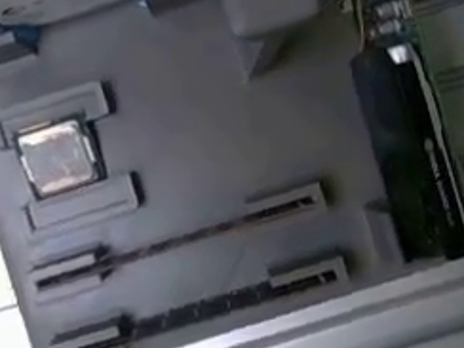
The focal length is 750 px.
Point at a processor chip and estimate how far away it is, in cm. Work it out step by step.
Location: (58, 156)
Opposite edges: (24, 168), (94, 145)
Size in pixels = sqrt((94 - 24)**2 + (168 - 145)**2) = 74 px
Physical size ~ 3.6 cm
Distance = focal length * physical size / size in pixels = 750 * 3.6 / 74 = 36.5 cm
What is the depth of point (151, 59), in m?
0.369
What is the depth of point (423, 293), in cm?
37.5
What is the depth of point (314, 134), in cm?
36.7
